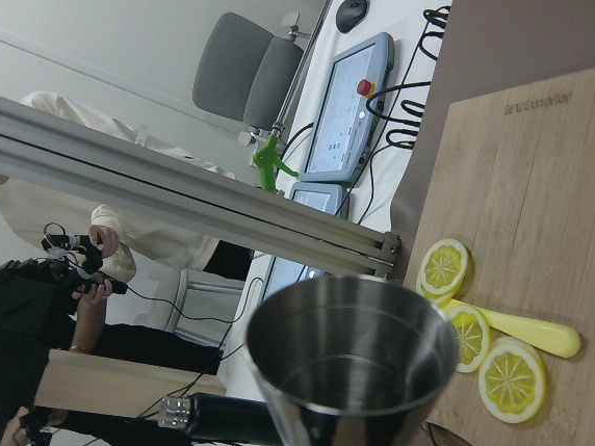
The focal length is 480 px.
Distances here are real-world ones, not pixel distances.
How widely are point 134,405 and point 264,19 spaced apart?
211.3 centimetres

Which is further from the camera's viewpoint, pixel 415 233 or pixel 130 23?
pixel 130 23

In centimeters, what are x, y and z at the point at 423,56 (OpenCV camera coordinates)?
(21.4, -28.2, 81.5)

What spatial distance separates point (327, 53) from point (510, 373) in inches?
39.50

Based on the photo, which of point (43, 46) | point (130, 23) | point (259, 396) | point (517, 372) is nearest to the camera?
point (517, 372)

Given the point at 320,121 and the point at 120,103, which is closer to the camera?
the point at 320,121

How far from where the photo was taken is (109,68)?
7.366ft

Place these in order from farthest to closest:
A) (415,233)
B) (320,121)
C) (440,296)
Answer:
1. (320,121)
2. (415,233)
3. (440,296)

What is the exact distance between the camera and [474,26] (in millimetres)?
572

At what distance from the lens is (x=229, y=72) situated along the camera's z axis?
7.085 ft

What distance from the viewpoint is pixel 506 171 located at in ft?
1.469

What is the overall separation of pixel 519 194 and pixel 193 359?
1.217 meters

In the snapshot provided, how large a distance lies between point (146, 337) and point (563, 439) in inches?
50.47

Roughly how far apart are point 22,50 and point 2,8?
177mm

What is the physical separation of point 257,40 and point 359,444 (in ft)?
7.246

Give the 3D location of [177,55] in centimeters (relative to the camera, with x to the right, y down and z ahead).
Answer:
(-59.0, -82.4, 237.7)

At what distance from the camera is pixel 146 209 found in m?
0.450

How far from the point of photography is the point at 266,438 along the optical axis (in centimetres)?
83.2

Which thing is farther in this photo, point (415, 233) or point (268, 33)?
point (268, 33)

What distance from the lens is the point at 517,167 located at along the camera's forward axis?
0.437 meters

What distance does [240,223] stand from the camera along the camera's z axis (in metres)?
0.488

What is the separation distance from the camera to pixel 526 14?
19.79 inches

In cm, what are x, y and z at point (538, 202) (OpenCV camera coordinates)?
(20.4, -1.8, 40.7)
